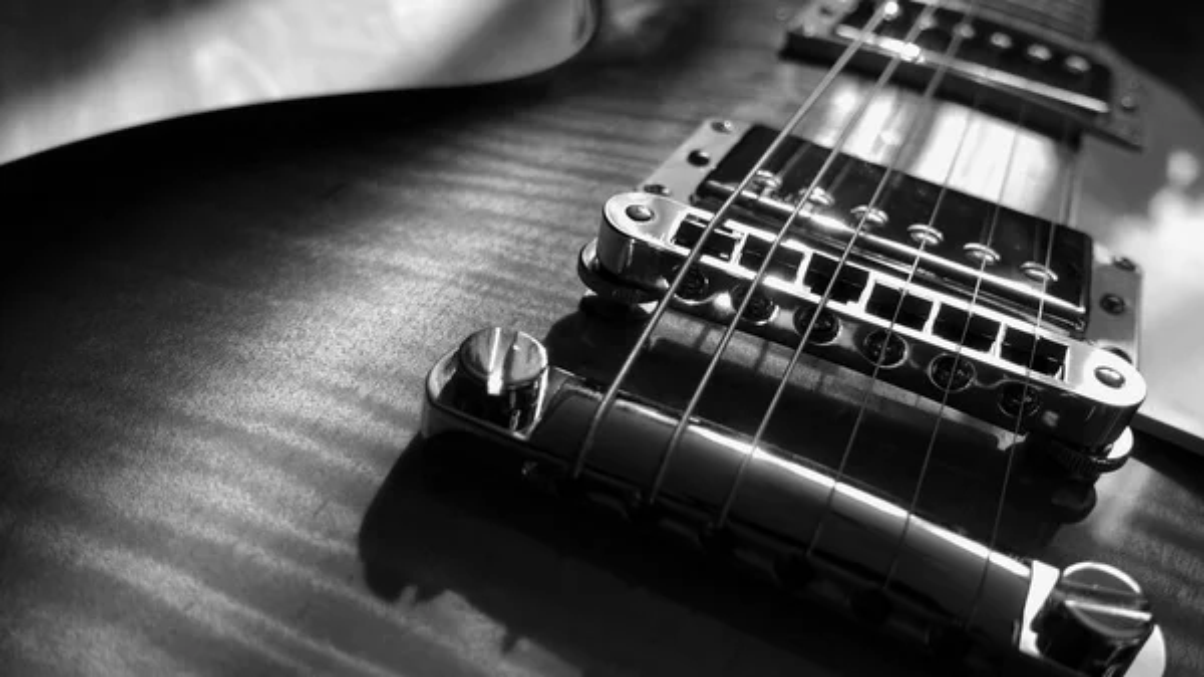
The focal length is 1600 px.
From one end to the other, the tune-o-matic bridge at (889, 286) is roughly 3.3 in.
